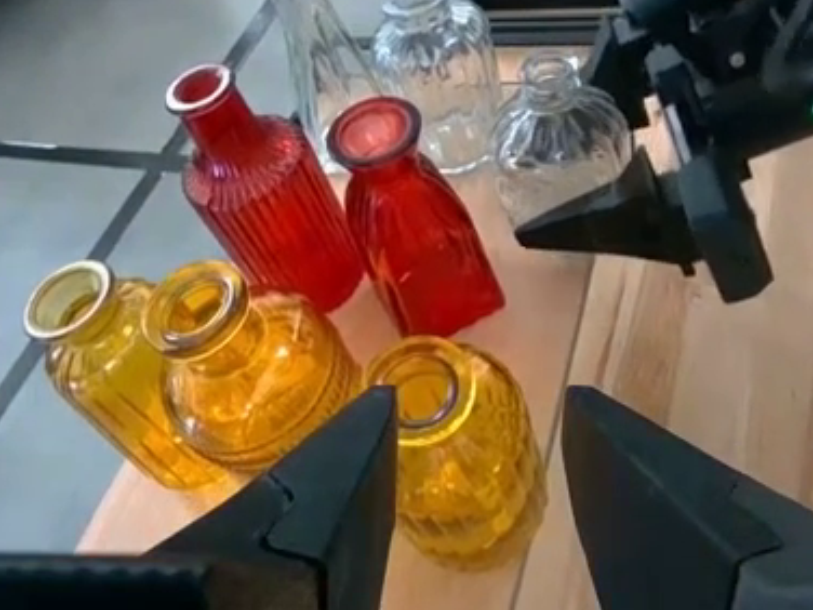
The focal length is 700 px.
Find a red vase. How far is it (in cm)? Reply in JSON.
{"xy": [256, 184], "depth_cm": 29.3}
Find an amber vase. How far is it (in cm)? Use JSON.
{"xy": [83, 314], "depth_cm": 24.6}
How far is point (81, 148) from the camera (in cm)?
244.3
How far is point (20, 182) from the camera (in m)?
2.415
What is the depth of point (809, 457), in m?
0.398
